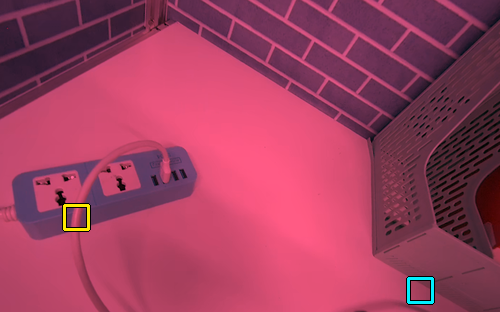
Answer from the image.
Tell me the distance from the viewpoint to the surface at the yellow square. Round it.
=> 0.16 m from the camera.
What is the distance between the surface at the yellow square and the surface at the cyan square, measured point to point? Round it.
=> Best guess: 0.41 m.
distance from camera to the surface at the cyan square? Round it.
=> About 0.32 m.
